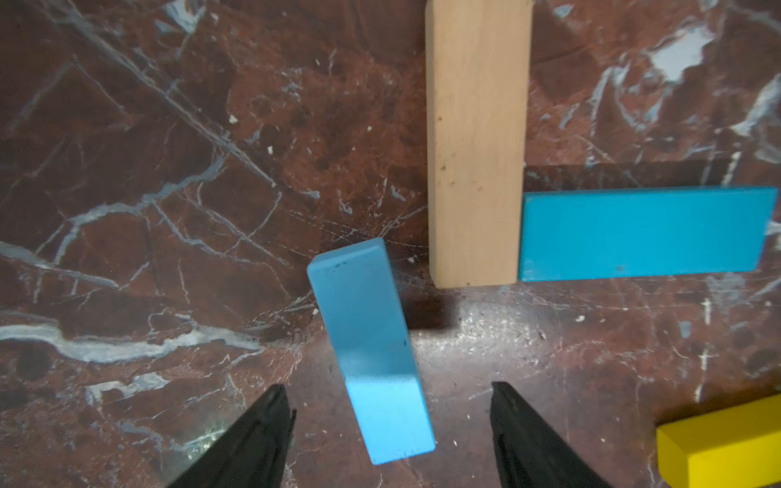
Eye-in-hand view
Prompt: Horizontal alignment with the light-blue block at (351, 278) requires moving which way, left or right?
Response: left

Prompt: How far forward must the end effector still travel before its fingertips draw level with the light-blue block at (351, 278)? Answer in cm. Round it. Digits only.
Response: 2

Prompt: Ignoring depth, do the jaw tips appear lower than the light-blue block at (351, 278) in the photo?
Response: yes

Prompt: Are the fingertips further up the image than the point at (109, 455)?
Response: yes

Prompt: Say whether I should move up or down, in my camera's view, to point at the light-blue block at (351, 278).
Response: up

